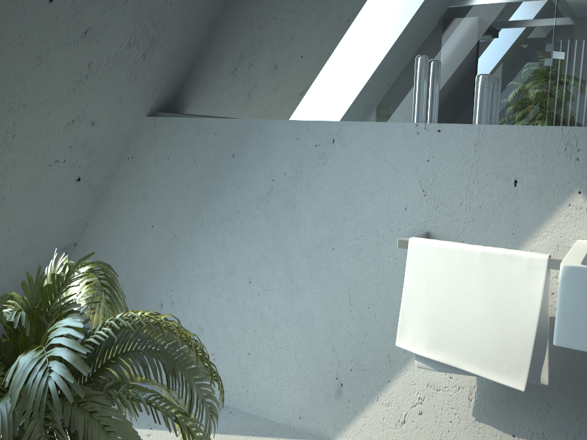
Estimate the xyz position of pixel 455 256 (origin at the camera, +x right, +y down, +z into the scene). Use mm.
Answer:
(480, 109, 1727)

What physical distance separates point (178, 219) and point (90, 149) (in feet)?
1.55

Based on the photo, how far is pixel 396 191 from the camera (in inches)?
79.4

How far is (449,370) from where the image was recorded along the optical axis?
5.96 ft

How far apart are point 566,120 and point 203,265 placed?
1.52 meters

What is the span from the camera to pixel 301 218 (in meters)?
2.23

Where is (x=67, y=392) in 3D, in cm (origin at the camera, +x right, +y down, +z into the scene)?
(-44, 34, 116)

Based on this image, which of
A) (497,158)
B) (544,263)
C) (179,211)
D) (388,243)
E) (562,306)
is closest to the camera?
(562,306)

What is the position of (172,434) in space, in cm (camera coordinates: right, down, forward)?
(-47, 84, 231)

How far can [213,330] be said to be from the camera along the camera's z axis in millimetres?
2538

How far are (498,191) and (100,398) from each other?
1.30 metres

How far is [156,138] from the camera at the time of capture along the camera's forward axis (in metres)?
2.58

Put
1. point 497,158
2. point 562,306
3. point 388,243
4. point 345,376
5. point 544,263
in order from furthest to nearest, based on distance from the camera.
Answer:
point 345,376 > point 388,243 > point 497,158 > point 544,263 > point 562,306

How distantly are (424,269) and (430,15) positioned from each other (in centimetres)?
89

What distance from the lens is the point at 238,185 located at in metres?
2.37

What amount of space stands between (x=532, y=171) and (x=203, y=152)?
1305 millimetres

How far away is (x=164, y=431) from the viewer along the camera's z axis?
7.65ft

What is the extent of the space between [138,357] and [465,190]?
3.69 ft

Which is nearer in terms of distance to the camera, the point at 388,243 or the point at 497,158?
the point at 497,158

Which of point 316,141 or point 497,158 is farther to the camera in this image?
point 316,141

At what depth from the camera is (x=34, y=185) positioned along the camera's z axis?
2416 mm

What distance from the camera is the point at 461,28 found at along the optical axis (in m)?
1.95

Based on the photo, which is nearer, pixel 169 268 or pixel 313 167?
pixel 313 167
